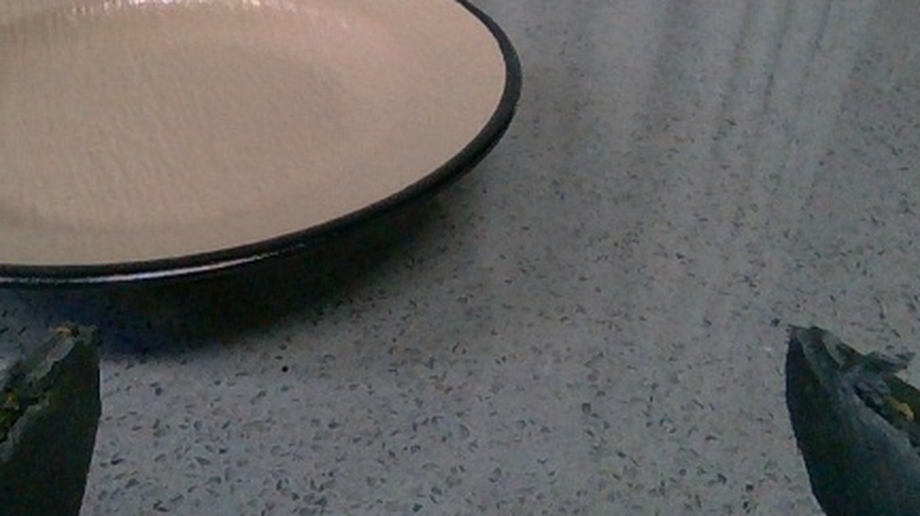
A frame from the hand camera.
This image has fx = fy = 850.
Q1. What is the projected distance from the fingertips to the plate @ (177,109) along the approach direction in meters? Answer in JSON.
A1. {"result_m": 0.194}

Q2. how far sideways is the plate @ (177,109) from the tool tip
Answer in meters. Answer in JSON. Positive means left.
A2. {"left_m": 0.072}

